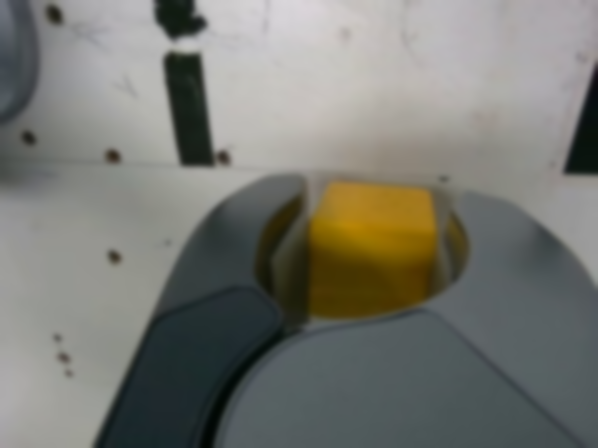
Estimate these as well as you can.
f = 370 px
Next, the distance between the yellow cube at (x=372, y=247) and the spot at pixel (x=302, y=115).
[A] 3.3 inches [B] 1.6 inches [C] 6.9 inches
A
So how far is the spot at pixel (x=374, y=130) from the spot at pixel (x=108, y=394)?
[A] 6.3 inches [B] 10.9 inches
B
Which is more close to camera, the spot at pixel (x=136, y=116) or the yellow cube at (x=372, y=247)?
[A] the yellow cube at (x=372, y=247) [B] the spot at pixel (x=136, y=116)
A
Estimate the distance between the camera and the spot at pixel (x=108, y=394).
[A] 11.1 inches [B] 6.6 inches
A
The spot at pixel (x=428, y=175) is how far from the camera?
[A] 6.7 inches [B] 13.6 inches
A
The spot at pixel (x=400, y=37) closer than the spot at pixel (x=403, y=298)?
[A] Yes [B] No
B
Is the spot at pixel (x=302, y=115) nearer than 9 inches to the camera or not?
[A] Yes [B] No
A
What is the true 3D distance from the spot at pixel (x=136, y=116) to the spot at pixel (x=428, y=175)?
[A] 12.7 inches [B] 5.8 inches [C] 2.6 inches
B
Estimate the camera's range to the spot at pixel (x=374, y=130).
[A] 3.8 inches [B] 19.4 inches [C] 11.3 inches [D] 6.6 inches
D
